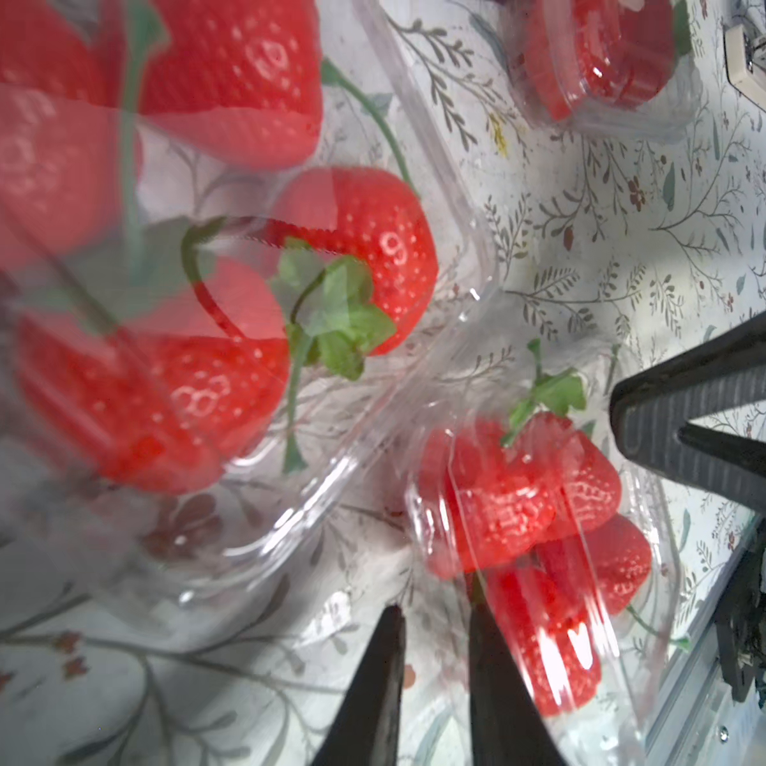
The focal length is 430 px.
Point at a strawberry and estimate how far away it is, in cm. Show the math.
Location: (232, 94)
Edge pixels: (143, 85), (320, 85)
Apparent span = 320 - 143 = 177 px
Real span ≈ 2.9 cm
Depth = focal length · real span / apparent span = 430 · 2.9 / 177 = 7.0 cm
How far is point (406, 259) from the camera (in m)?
0.088
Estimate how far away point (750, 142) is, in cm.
39.6
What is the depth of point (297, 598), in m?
0.109
